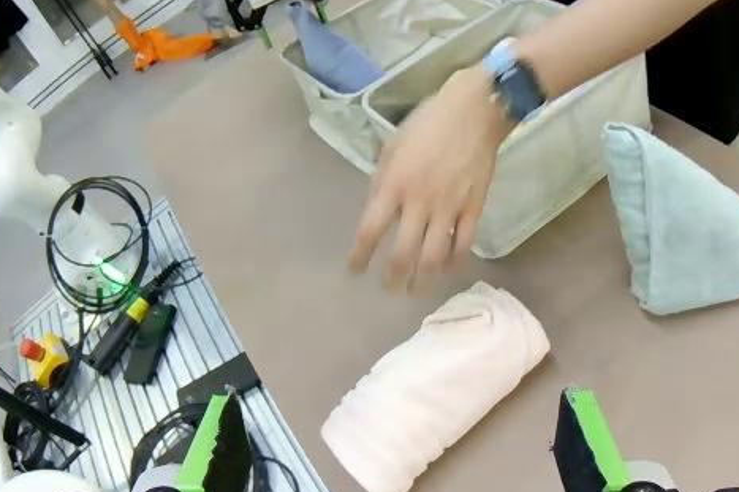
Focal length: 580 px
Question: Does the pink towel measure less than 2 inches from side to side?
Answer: no

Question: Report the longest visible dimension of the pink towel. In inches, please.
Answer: about 8.5 inches

